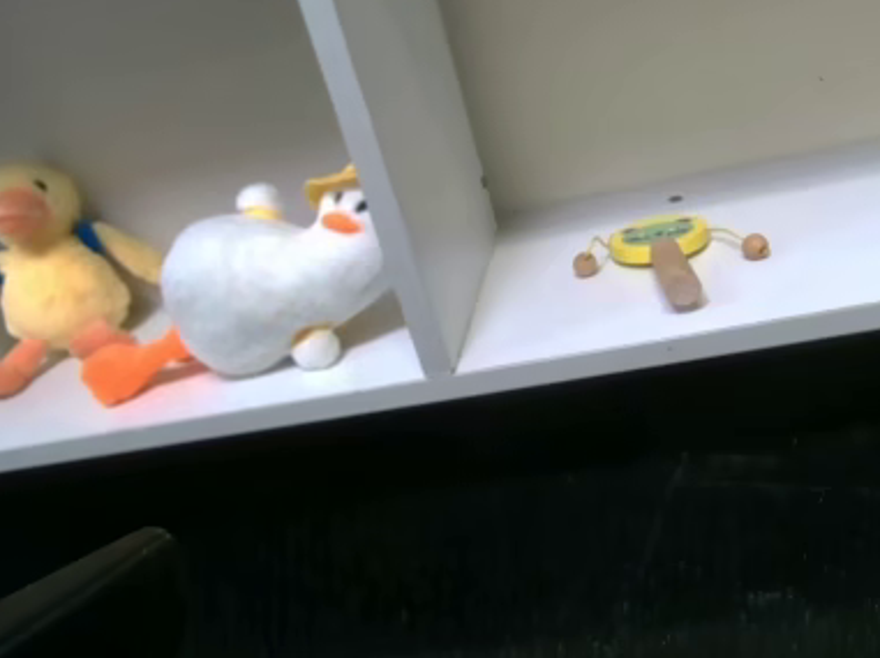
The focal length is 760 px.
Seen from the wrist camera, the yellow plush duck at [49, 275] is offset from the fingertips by 11 in left.
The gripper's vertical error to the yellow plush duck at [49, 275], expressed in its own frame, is 4 in down.
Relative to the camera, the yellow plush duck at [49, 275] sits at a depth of 16 in.
